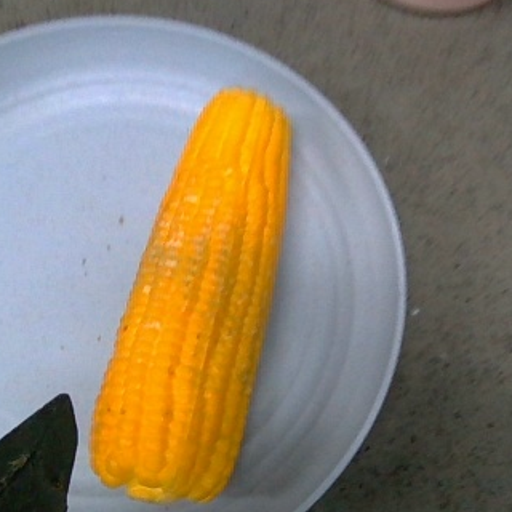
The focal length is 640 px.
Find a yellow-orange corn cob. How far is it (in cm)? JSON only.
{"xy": [172, 405], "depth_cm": 19.4}
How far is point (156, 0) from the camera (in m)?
0.313
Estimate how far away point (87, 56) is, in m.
0.272
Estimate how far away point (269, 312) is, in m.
0.252
